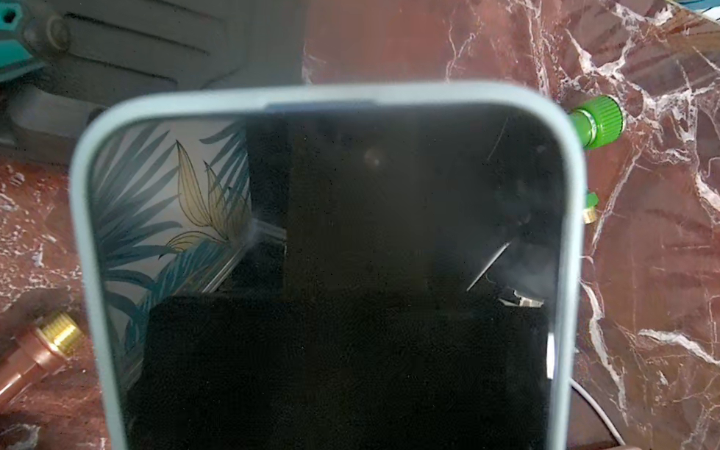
Q1. Tell me which of the spot at column 522, row 20 and the spot at column 273, row 21 sits nearer to the lens. Answer in a sentence.
A1. The spot at column 273, row 21 is closest.

Q2. I'd like the distance from the camera to the spot at column 684, row 170. Answer in a sentence.
A2. The depth is 50.7 centimetres.

Q3. Looking at this photo, what's the depth of the spot at column 621, row 354? Tell me briefly.
A3. Around 42.8 centimetres.

Q4. Let me know the depth of the spot at column 357, row 32. Answer in a sentence.
A4. It's about 36.7 centimetres away.

Q5. Depth comparison between the spot at column 693, row 272 and the spot at column 582, row 410: which is farther? Answer in a sentence.
A5. The spot at column 693, row 272 sits farther back.

Q6. Give an estimate of the distance between the spot at column 621, row 354 and the spot at column 693, row 272. Answer in a sentence.
A6. I'd say 12.7 centimetres.

